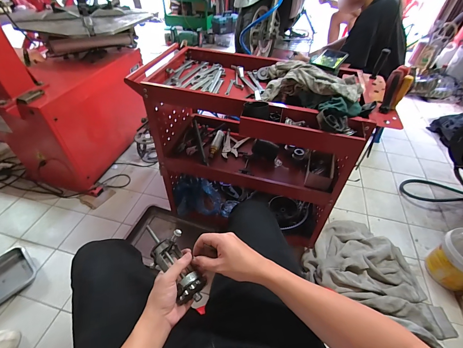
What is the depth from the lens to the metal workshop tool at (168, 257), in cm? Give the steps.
Edge pixels: (147, 225), (187, 302)
Actual span across the line of sight ≈ 15.9 cm
Span in pixels = √((187 − 147)² + (302 − 225)²) = 87 px
Focal length ≈ 240 px
Distance from the camera = focal length × actual span / span in pixels = 240 × 15.9 / 87 = 43.9 cm
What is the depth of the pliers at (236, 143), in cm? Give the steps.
Edge pixels: (229, 132), (221, 155)
Actual span across the line of sight ≈ 10.6 cm
Span in pixels = √((229 − 221)² + (155 − 132)²) = 24 px
Distance from the camera = focal length × actual span / span in pixels = 240 × 10.6 / 24 = 106.0 cm
